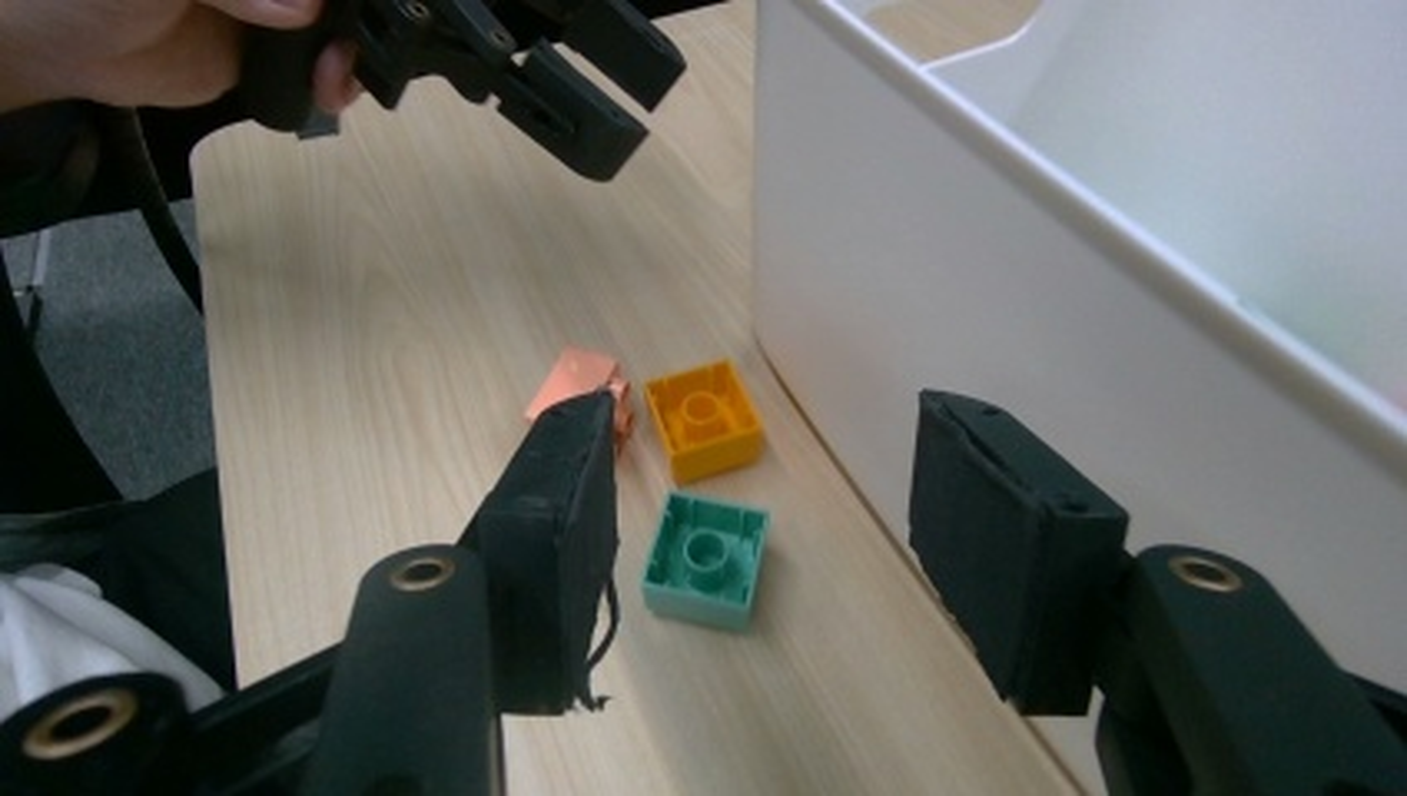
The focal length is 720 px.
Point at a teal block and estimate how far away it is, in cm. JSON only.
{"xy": [705, 555], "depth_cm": 21.6}
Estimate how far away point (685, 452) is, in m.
0.23
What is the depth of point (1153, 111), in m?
0.26
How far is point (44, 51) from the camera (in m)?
0.21
